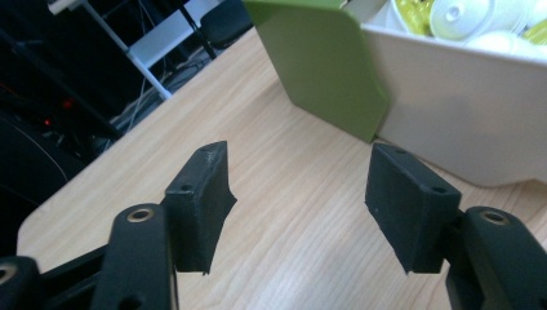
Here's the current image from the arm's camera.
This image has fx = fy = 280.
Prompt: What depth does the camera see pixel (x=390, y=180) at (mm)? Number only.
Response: 90

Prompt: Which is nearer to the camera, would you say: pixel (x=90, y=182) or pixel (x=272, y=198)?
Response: pixel (x=272, y=198)

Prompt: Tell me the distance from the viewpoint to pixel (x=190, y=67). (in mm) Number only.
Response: 2028

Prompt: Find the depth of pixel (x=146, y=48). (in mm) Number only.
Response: 1661

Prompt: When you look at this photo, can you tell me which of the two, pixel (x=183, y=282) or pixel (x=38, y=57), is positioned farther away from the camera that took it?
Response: pixel (x=38, y=57)

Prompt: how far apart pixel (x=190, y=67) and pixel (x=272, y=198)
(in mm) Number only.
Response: 1982

